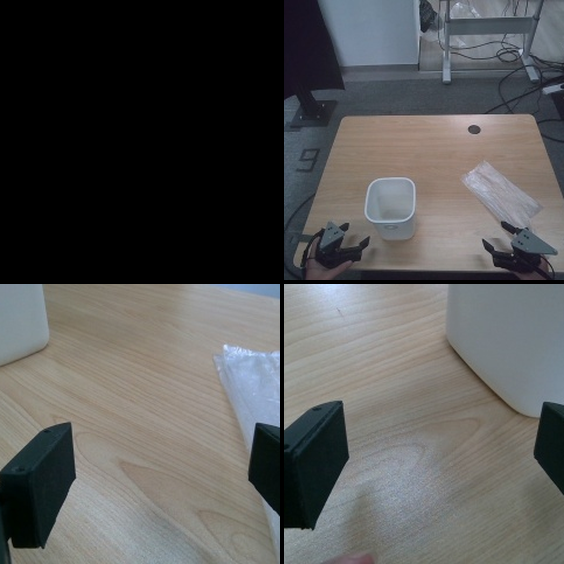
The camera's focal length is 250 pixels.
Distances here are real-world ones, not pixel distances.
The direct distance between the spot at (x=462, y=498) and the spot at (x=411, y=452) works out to 3.5 centimeters.
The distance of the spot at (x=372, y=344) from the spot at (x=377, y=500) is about 11.1 centimeters.
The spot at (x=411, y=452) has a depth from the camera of 13.3 centimeters.
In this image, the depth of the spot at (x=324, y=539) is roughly 10.8 centimeters.
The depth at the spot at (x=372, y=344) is 17.9 centimeters.
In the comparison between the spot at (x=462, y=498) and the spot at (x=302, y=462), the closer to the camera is the spot at (x=302, y=462).
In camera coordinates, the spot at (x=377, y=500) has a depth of 11.9 centimeters.
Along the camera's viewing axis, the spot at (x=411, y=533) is 11.1 centimeters out.
